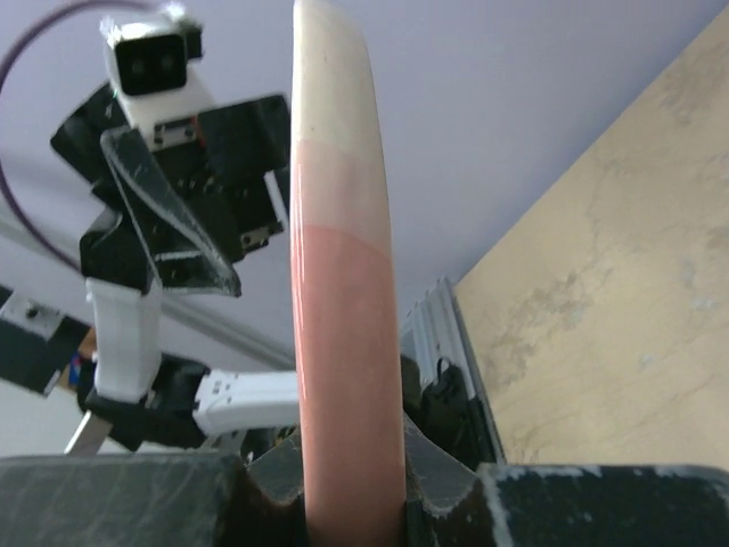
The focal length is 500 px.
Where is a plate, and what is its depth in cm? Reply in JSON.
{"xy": [337, 285], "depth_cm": 6.6}
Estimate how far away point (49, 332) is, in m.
1.15
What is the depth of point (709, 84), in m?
0.56
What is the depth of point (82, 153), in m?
0.36
